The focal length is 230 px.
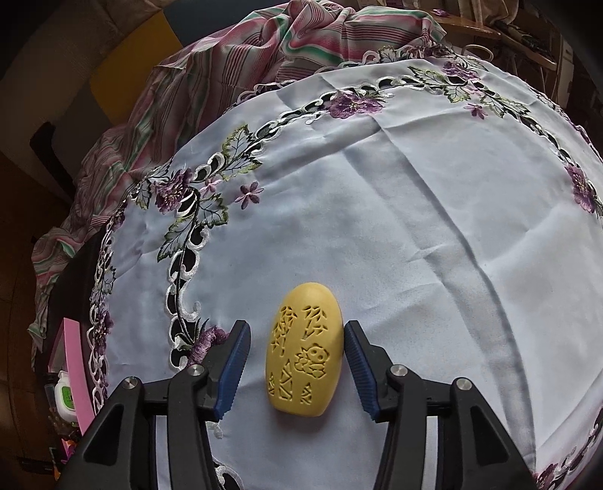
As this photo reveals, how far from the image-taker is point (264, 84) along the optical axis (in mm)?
262

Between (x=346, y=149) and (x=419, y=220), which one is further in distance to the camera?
(x=346, y=149)

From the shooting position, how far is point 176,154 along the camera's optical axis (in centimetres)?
27.9

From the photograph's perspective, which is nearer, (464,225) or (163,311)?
(464,225)

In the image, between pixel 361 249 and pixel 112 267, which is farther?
pixel 112 267

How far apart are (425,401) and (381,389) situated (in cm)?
1.7

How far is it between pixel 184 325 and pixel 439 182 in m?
0.229

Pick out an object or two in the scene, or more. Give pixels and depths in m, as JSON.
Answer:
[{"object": "egg", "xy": [305, 351], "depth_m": 0.107}]

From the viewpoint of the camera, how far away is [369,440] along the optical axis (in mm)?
98

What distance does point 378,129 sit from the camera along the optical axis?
0.585 ft

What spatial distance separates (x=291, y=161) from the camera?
0.644 feet

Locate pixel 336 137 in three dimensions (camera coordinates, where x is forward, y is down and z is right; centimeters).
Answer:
(19.0, -11.7, 3.7)

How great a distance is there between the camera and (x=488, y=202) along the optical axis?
123 millimetres

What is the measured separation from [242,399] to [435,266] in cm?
15.1

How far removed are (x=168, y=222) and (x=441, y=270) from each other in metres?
0.257

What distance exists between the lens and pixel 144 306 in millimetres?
192

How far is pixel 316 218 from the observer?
16.6 centimetres

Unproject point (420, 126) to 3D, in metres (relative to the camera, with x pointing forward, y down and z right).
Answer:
(0.166, -0.128, 0.117)
